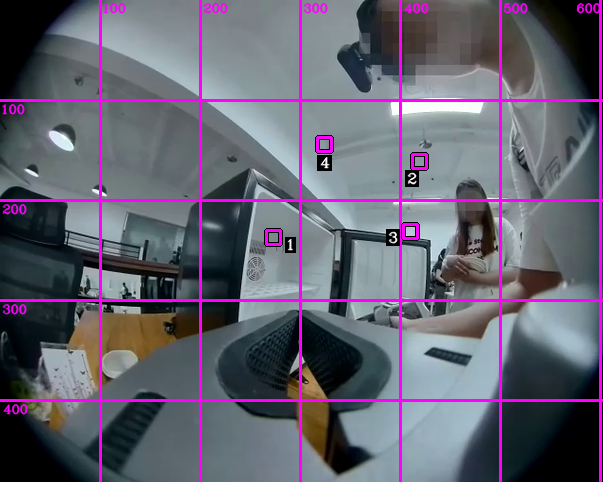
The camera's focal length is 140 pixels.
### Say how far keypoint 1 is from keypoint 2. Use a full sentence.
The estimated distance from keypoint 2 to keypoint 1 is 3.77 metres.

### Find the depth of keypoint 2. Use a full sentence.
The z-distance from the camera to keypoint 2 is 2.37 metres.

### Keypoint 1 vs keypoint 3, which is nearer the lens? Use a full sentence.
Depth-wise, of keypoint 1 and keypoint 3, the nearer is keypoint 1.

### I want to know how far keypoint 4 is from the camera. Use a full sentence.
The camera's distance to keypoint 4 comes out to 2.51 metres.

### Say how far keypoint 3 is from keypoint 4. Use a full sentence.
The straight-line distance between keypoint 3 and keypoint 4 is 3.64 metres.

